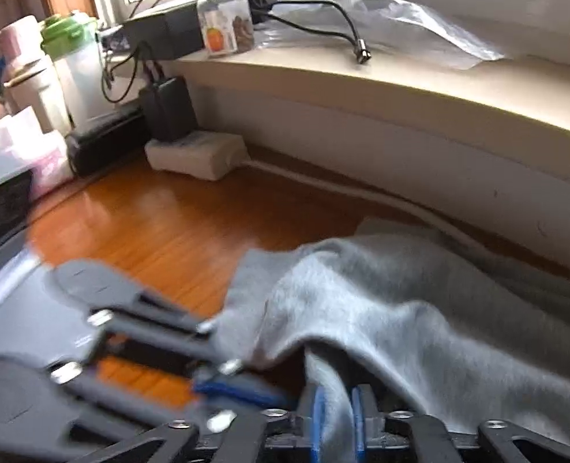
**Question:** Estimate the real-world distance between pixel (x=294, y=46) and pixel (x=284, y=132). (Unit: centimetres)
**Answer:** Around 8.6 centimetres, point to point.

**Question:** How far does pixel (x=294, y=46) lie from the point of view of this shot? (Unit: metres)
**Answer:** The camera is 0.377 metres from pixel (x=294, y=46).

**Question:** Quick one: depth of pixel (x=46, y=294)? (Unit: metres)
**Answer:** Around 0.181 metres.

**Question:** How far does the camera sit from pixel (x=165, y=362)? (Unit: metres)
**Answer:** Depth: 0.188 metres.

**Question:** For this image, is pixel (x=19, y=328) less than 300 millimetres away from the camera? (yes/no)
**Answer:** Yes

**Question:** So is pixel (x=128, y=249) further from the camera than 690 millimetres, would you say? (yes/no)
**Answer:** No

